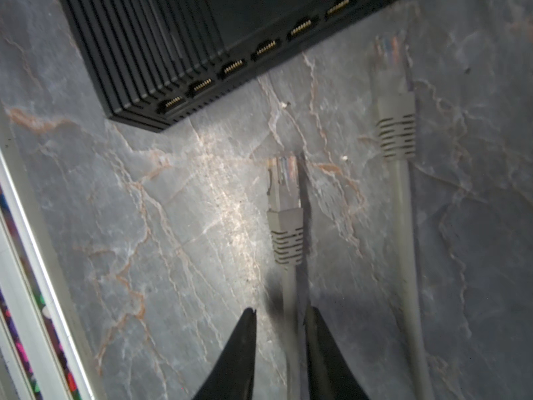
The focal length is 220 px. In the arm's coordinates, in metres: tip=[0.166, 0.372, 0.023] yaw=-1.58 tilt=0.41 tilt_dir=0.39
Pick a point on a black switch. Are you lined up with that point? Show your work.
Black switch: pixel (164, 42)
Where the gripper would land: (279, 310)
Offset right in the picture ≈ -0.037 m
Offset up in the picture ≈ 0.101 m
Picture right, in the arm's axes = (cos(yaw), sin(yaw)) = (cos(-1.58), sin(-1.58)) = (-0.009, -1.000)
Picture up, in the arm's axes = (-sin(yaw), cos(yaw)) = (1.000, -0.009)
Move = offset right × picture right + offset up × picture up = -0.037 × (-0.009, -1.000) + 0.101 × (1.000, -0.009) = (0.101, 0.036) m
Target = tip + move = (0.166, 0.372) + (0.101, 0.036) = (0.267, 0.408) m
Length of the move = √(0.101² + 0.036²) = 0.107 m
Lined up (within 0.02 m)? 0.107 ≥ 0.02, so no
